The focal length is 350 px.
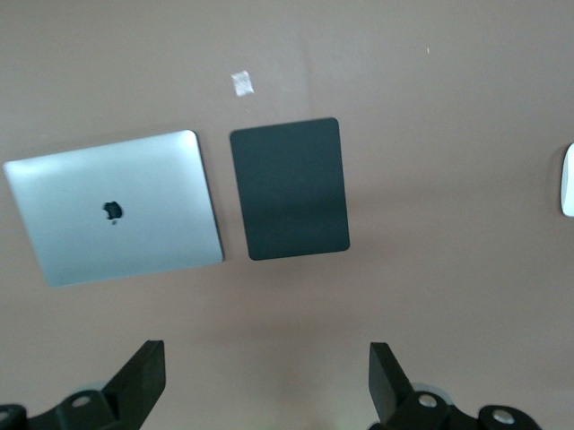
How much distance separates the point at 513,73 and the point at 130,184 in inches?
22.90

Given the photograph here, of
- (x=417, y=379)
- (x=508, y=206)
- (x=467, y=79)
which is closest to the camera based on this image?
(x=467, y=79)

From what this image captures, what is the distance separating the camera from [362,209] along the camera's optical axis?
1.773ft

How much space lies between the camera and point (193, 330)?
0.605 m

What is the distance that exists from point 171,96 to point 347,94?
25.6cm

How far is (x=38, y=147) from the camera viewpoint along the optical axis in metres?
0.532

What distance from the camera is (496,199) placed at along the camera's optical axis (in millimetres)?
530

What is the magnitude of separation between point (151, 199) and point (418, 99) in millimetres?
426

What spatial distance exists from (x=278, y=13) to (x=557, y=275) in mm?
590

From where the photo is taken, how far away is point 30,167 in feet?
1.749

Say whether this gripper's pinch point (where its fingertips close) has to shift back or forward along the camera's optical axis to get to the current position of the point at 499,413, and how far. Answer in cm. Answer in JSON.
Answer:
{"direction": "back", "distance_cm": 6.9}

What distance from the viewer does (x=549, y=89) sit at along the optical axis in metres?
0.487

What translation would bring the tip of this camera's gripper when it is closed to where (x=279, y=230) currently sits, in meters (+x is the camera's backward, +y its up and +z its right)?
(-0.389, 0.044, -0.006)

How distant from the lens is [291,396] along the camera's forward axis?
2.084ft

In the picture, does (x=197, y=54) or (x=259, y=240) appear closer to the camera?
(x=197, y=54)

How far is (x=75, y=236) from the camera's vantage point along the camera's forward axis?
56.0 cm

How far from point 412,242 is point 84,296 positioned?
21.99 inches

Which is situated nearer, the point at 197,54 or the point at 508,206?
the point at 197,54

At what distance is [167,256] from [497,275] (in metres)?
0.538

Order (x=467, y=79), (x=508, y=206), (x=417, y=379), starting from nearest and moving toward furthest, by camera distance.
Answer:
1. (x=467, y=79)
2. (x=508, y=206)
3. (x=417, y=379)

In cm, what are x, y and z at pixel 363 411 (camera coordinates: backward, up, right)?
(-63.9, -35.8, 13.7)

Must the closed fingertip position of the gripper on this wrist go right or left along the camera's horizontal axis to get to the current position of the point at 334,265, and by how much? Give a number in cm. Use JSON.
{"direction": "right", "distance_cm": 8.2}

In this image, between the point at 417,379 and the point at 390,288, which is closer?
the point at 390,288

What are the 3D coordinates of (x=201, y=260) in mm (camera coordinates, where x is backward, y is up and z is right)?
(-564, -67, -143)

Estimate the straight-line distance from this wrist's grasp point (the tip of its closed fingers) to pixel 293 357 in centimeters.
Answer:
48.5

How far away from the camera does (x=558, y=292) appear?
1.856 ft

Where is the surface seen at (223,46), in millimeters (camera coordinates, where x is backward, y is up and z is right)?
(-487, 244, -93)
